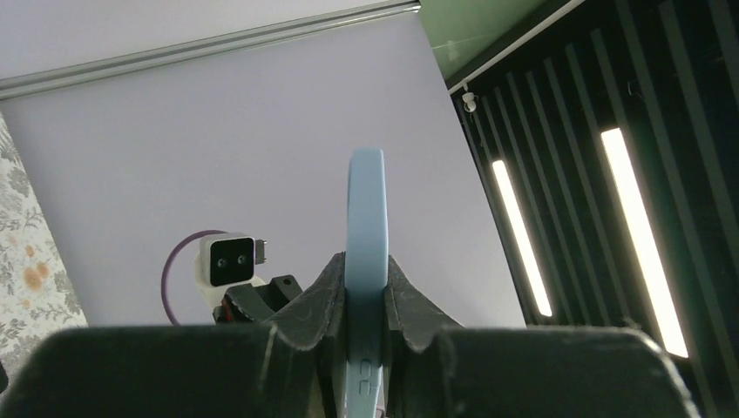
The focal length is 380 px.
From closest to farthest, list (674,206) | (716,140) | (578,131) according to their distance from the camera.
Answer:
(716,140) → (674,206) → (578,131)

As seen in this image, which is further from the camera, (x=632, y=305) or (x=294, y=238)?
(x=632, y=305)

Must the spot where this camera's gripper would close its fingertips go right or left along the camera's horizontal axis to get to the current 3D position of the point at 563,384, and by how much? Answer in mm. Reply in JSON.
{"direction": "right", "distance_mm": 18}

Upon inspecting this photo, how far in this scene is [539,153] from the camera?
232.7 cm

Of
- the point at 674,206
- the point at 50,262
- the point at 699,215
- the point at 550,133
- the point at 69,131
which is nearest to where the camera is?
the point at 50,262

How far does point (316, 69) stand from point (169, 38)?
0.316m

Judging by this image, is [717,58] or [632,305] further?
[632,305]

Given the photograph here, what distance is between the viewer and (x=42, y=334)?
0.585m

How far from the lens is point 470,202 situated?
3.224ft

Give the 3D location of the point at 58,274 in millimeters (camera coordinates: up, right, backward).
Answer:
(-115, -581, -689)

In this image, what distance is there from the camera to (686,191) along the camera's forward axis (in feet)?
5.231

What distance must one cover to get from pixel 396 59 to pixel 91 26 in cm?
63.7

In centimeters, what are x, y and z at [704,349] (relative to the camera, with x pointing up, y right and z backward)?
(-64.6, 157.5, -175.4)

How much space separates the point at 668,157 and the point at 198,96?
184.5cm

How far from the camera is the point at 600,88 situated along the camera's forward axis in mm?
1876

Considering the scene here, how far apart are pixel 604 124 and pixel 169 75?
76.75 inches

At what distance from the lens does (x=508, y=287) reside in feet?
3.285

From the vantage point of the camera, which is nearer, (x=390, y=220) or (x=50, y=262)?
(x=50, y=262)

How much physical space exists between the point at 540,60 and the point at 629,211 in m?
0.970

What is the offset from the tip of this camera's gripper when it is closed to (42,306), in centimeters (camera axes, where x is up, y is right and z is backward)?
(-13.6, -53.9, -46.1)

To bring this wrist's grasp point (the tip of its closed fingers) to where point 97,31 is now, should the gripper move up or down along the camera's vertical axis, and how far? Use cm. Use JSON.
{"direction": "up", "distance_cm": 35.3}

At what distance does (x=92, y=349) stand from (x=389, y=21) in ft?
3.444

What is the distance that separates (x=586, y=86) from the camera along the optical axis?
6.108 feet

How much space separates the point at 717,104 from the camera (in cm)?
144.9

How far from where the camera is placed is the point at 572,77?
203.4 cm

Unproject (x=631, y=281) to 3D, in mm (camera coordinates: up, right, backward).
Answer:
(-391, 1475, -2105)

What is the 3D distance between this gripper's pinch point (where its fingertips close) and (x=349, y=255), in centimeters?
4.1
